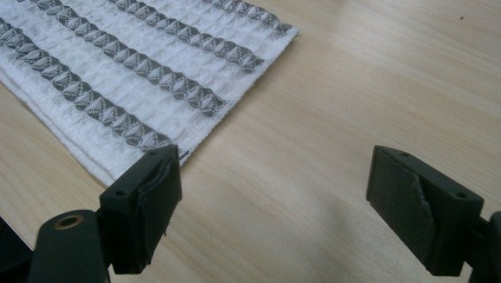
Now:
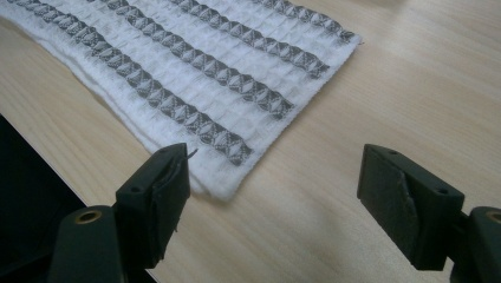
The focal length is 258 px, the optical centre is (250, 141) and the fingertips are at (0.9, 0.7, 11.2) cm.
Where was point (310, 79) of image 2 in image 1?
[243, 74]
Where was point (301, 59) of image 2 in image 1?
[235, 54]
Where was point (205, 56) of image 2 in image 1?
[138, 54]
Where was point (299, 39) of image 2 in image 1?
[234, 34]
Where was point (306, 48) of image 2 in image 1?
[241, 43]
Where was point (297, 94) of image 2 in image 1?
[229, 90]
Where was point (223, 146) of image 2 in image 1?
[150, 148]
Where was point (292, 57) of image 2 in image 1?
[227, 52]
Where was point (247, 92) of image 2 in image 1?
[178, 90]
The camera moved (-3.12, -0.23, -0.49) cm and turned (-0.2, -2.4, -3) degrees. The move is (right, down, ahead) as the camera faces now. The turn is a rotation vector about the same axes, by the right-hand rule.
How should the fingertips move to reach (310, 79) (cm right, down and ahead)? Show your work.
Same point in image 1: (243, 74)
Lens distortion: small
Corrected for the turn = (243, 74) rotated by (0.2, 2.4, 3) degrees = (257, 73)
Shift in x = 257 - 310 = -53 px
Pixels from centre = 257 - 250 = 7 px
Depth = (focal length * move right - pixels from centre * move ahead) / shift = (258 * (-3.12) - 7 * (-0.49)) / (-53) = (-804.96 - (-3.43)) / (-53) = -801.53 / (-53) = 15.1 cm
Right of the camera = (x - centre x) * depth / focal length = (310 - 250) * 15.1 / 258 = 3.5 cm
Down from the camera = (y - centre y) * depth / focal length = (79 - 141) * 15.1 / 258 = -3.6 cm
From the fingertips = (right, down, depth) - fingertips = (3.5, -3.6, 15.1) - (0.9, 0.7, 11.2) = (2.6, -4.3, 3.9) cm
Is that point where the fingertips would close? no
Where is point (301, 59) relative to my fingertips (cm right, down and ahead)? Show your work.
Same point in image 1: (235, 54)
Lens distortion: small
Corrected for the turn = (235, 54) rotated by (0.2, 2.4, 3) degrees = (250, 53)
Shift in x = 250 - 301 = -51 px
Pixels from centre = 250 - 250 = 0 px
Depth = (focal length * move right - pixels from centre * move ahead) / shift = (258 * (-3.12) - 0 * (-0.49)) / (-51) = (-804.96 - 0) / (-51) = -804.96 / (-51) = 15.8 cm
Right of the camera = (x - centre x) * depth / focal length = (301 - 250) * 15.8 / 258 = 3.1 cm
Down from the camera = (y - centre y) * depth / focal length = (59 - 141) * 15.8 / 258 = -5.0 cm
From the fingertips = (right, down, depth) - fingertips = (3.1, -5.0, 15.8) - (0.9, 0.7, 11.2) = (2.2, -5.7, 4.6) cm
Is that point where the fingertips would close? no
